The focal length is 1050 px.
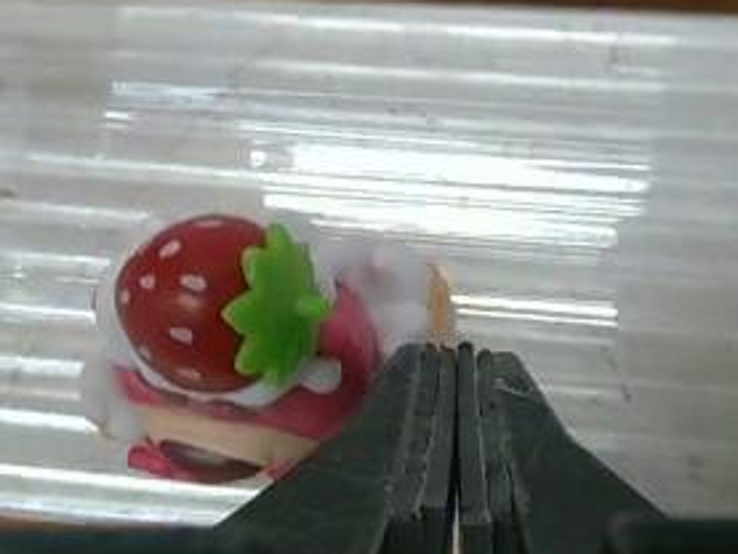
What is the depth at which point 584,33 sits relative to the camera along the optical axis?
0.669 feet

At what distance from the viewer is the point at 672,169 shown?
193 mm

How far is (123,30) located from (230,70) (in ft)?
0.085

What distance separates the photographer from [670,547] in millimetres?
33

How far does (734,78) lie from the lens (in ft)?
0.643

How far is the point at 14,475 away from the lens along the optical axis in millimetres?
200

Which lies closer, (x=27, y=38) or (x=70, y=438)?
(x=70, y=438)

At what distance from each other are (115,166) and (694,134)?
114mm

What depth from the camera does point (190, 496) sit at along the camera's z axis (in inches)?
7.57

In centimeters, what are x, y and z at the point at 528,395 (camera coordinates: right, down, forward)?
(1.8, 1.3, 12.0)

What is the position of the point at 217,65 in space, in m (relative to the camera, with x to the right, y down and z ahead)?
(-0.031, -0.044, 0.216)

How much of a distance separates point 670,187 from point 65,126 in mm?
122

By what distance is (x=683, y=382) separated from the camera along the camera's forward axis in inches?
7.20

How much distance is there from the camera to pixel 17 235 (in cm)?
21.3

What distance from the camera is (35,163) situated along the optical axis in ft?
0.712

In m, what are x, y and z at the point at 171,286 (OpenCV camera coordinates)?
(-0.023, 0.001, 0.127)

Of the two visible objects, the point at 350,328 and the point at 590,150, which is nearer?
the point at 350,328

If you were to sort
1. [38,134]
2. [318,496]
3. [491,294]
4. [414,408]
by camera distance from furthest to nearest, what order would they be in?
[38,134] → [491,294] → [414,408] → [318,496]

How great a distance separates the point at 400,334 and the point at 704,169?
0.076 m

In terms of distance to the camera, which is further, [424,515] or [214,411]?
[214,411]

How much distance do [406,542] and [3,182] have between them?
6.23 inches

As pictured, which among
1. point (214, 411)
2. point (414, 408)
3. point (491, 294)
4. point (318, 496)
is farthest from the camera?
point (491, 294)

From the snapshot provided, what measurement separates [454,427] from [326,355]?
2.8 cm
